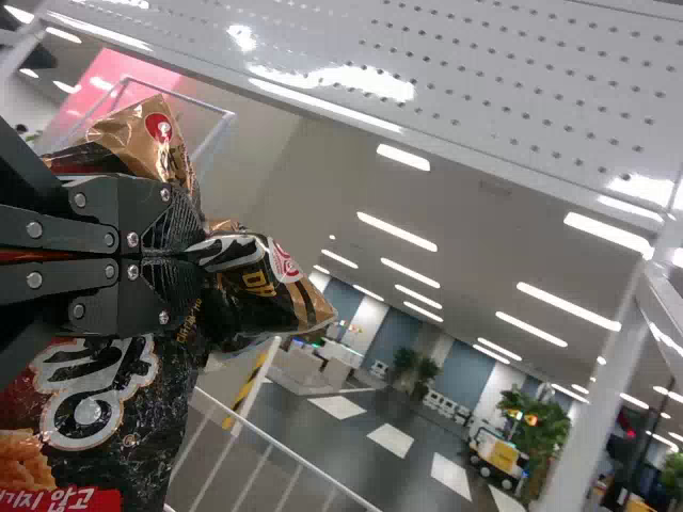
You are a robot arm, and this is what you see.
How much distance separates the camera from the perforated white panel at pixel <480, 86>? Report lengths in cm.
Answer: about 34.0 centimetres
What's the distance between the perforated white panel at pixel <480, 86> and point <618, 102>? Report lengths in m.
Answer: about 0.101 metres
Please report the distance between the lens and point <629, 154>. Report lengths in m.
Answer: about 0.297 metres
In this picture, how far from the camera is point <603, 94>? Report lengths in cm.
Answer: about 31.7 centimetres
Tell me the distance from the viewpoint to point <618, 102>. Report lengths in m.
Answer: about 0.312 metres
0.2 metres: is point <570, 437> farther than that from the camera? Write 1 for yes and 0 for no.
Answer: 1
